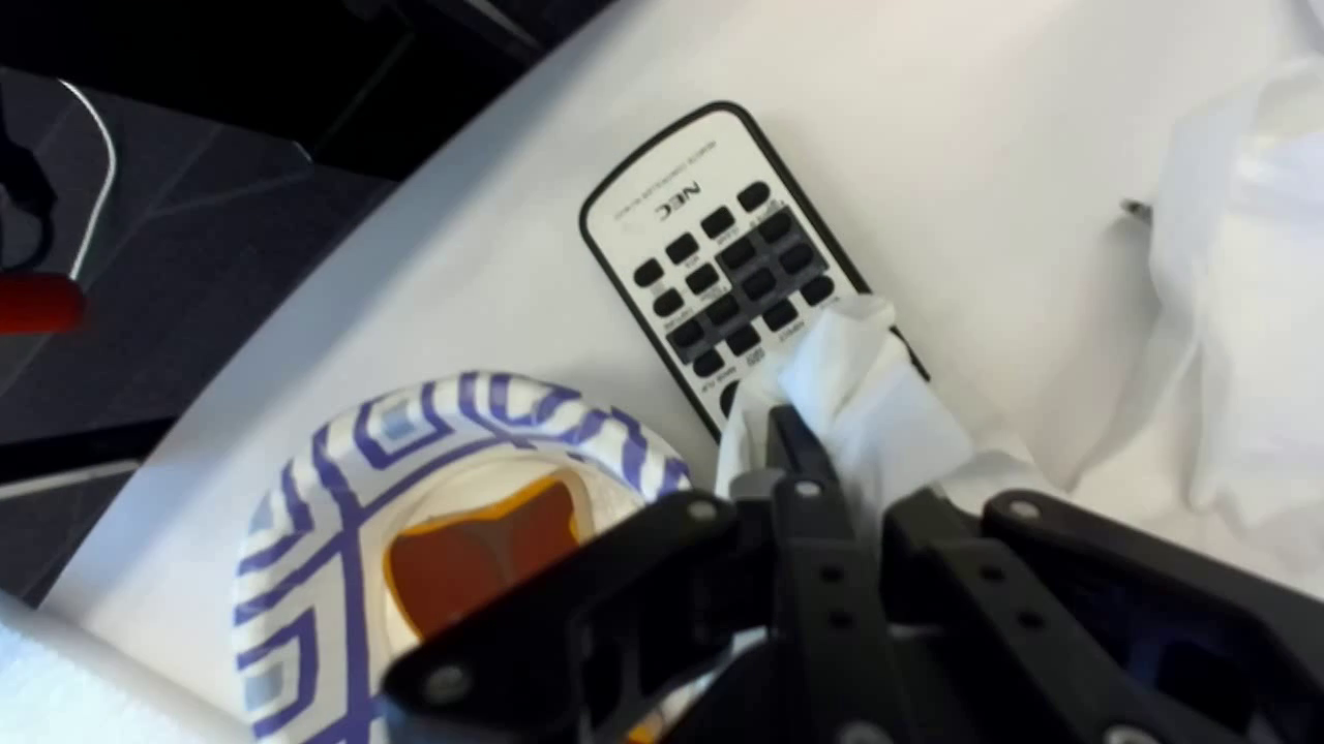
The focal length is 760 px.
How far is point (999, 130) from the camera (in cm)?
18.1
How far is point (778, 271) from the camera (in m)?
0.182
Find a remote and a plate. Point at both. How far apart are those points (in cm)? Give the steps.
Remote: at (719, 252), depth ≈ 18.7 cm
Plate: at (301, 579), depth ≈ 20.5 cm
Offset in the image plane ≈ 14.0 cm
Depth offset = 20.5 − 18.7 = 1.8 cm
Distance = √(offset in the image plane² + depth offset²) = √(14.0² + 1.8²) = 14.1 cm
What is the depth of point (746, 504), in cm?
13.2
